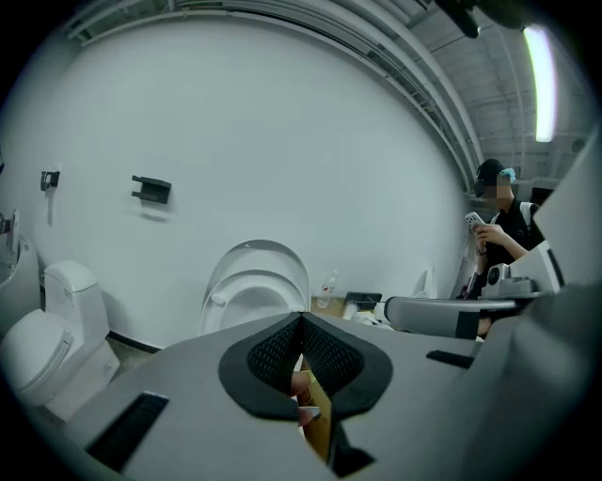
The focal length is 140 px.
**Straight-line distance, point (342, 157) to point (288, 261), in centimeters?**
68.6cm

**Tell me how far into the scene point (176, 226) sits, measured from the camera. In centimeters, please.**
52.7cm

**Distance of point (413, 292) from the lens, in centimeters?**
124.1cm

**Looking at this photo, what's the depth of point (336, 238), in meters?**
0.805m

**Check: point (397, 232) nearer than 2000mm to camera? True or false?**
true

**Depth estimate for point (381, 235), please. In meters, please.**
0.931m

